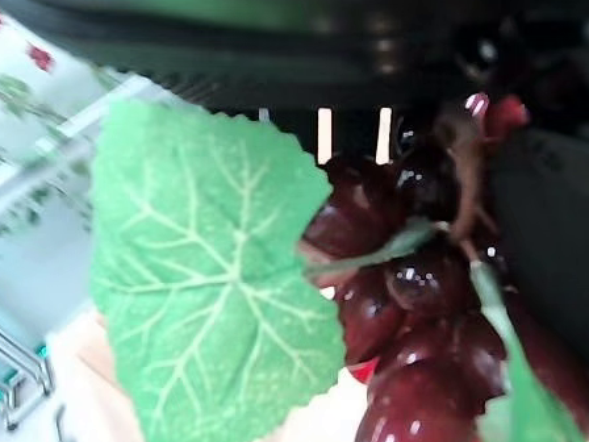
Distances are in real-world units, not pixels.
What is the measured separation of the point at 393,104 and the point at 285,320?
4.6 centimetres

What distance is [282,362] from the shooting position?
0.077m

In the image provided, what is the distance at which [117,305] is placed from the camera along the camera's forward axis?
3.05 inches

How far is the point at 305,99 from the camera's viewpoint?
75 mm

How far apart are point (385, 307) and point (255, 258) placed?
36 millimetres

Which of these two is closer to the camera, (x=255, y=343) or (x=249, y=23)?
(x=249, y=23)

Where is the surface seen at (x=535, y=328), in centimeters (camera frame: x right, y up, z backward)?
(5.0, -2.2, -8.0)

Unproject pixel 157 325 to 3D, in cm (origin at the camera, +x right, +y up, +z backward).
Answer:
(-2.5, -1.9, -7.5)

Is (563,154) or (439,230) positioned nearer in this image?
(563,154)

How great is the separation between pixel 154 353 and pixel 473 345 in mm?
63

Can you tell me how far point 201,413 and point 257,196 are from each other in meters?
0.041

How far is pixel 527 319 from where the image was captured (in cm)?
8.0

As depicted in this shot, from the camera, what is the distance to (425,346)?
0.286ft

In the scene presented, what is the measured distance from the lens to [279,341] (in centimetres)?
7.7

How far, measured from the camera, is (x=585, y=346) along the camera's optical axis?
80 millimetres

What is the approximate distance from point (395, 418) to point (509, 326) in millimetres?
30

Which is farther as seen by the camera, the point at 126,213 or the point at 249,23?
the point at 126,213

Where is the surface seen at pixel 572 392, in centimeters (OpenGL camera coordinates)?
(5.7, -3.5, -7.9)

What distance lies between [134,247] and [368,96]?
5.1cm

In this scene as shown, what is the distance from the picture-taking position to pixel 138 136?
78 mm

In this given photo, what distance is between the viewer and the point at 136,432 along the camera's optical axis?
205 mm
